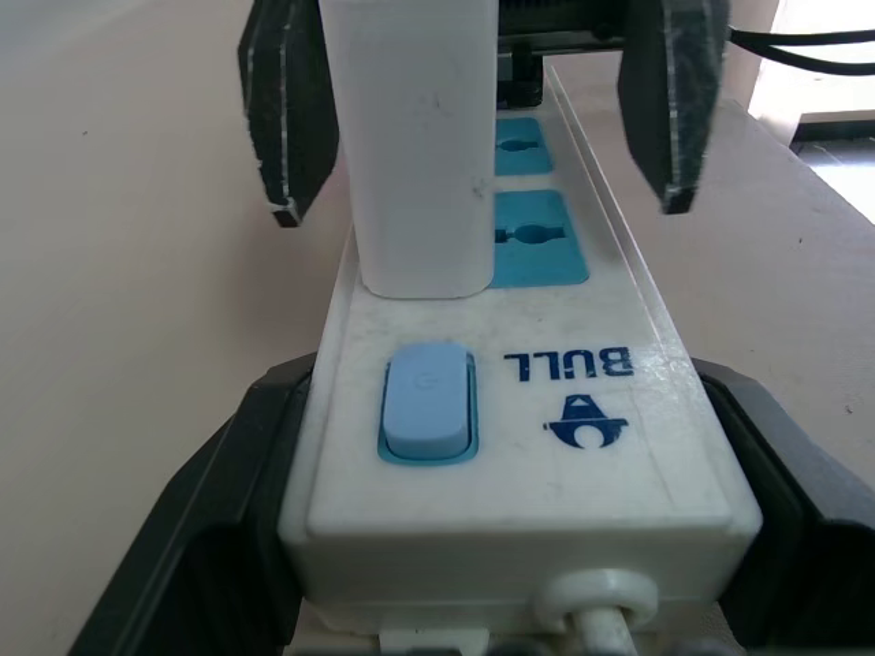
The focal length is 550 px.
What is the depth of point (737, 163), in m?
0.19
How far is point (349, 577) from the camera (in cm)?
6.4
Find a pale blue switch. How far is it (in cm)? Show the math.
Location: (427, 417)
Endpoints: (384, 401), (468, 401)
Size in the image = 468 − 384 = 84 px
Actual size ≈ 1.1 cm
Distance = focal length × actual size / size in the image = 550 × 1.1 / 84 = 7.2 cm
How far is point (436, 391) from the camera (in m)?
0.07
